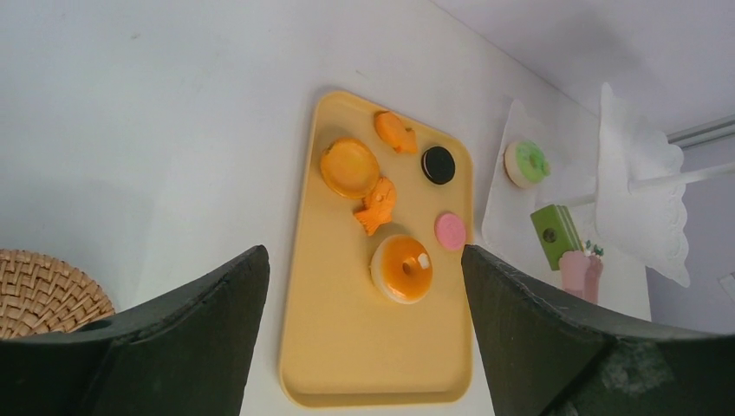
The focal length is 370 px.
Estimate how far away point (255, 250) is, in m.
0.137
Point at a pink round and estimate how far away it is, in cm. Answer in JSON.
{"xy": [450, 230], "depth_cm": 44.6}
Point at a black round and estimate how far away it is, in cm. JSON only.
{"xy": [437, 160], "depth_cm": 45.3}
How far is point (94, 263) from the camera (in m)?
0.263
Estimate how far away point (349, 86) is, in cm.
41.9
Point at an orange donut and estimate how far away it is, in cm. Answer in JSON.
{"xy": [401, 270], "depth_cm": 36.6}
